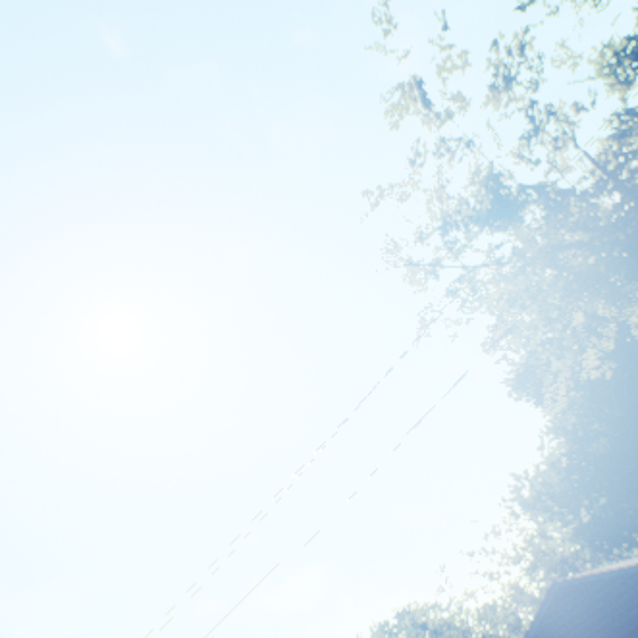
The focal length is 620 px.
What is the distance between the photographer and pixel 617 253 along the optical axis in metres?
18.5

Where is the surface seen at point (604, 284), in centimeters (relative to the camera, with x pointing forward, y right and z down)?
(1879, 899, -97)

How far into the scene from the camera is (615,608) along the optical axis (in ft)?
56.8

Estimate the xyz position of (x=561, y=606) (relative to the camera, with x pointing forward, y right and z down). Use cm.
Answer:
(1841, 782, 928)

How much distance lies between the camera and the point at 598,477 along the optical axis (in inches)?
1520

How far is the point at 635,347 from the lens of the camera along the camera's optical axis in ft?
134

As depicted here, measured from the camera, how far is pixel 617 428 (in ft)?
122

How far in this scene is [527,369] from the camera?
4847 cm

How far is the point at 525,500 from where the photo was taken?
40326 millimetres

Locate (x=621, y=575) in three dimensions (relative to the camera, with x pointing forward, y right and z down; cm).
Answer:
(1741, 923, 786)

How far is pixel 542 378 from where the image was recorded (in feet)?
141

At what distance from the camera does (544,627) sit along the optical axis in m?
18.6
